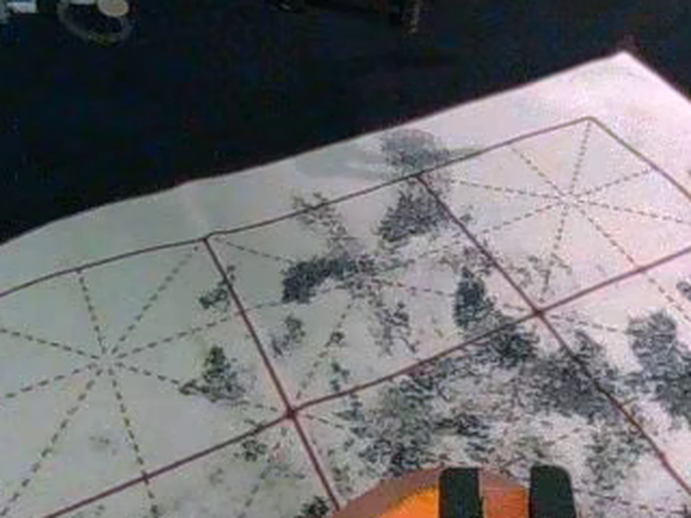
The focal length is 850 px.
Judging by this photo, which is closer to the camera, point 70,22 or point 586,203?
point 70,22

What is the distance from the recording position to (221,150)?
1.344ft

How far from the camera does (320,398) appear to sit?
0.30 meters

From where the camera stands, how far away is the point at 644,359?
295mm

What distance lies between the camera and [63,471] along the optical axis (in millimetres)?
285

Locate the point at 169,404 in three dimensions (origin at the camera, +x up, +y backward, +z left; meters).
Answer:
(-0.049, -0.301, 0.058)

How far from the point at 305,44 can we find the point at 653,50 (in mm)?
195

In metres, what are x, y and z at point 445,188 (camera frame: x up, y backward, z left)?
(0.031, -0.376, -0.045)

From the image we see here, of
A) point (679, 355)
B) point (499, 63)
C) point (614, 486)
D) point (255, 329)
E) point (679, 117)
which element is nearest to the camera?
point (614, 486)

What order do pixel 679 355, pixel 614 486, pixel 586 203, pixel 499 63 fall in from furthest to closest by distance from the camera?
1. pixel 499 63
2. pixel 586 203
3. pixel 679 355
4. pixel 614 486

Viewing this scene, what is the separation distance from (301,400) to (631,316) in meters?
0.12

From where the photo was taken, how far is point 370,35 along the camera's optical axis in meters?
0.48

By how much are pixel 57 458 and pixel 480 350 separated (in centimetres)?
14.4

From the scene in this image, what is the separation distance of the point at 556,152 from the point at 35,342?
23.3 centimetres

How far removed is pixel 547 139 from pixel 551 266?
0.09 meters

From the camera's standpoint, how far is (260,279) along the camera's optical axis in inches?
13.46

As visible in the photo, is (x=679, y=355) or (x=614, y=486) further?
(x=679, y=355)

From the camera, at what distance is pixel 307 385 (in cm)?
30.1

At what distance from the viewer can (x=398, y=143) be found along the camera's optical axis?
0.40m

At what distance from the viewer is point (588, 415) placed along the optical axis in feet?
0.92

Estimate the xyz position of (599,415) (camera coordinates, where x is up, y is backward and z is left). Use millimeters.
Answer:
(-53, -280, -85)

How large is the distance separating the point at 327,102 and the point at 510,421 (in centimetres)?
21.4

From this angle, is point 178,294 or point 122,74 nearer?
point 178,294
